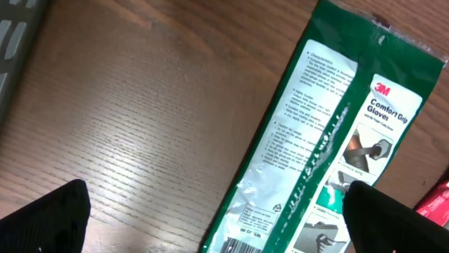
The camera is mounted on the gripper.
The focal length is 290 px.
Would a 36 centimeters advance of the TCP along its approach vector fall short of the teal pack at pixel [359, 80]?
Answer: no
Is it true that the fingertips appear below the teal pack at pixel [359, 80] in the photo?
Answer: yes
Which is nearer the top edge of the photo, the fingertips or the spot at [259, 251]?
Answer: the fingertips
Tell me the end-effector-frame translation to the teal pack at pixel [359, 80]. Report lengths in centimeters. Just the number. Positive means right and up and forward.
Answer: [13.0, -2.8, 16.5]
